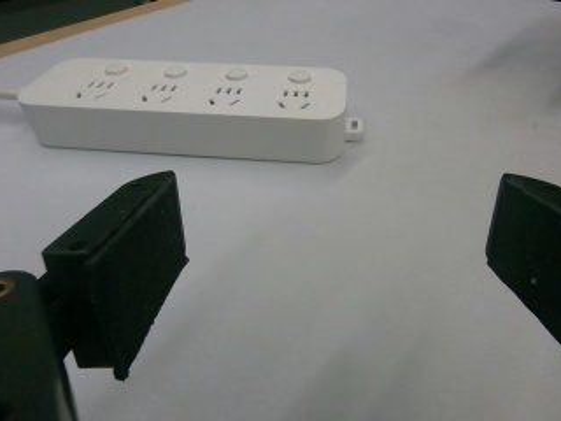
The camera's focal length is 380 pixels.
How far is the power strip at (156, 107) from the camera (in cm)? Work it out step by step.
Real size: about 19.7 cm
Edge pixels: (19, 102), (343, 116)
Size in the image = sqrt((343 - 19)^2 + (116 - 102)^2) = 324 px
Depth = focal length * real size / size in the image = 380 * 19.7 / 324 = 23.1 cm
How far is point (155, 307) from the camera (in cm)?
8.8
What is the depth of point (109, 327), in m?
0.07
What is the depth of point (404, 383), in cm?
14.1
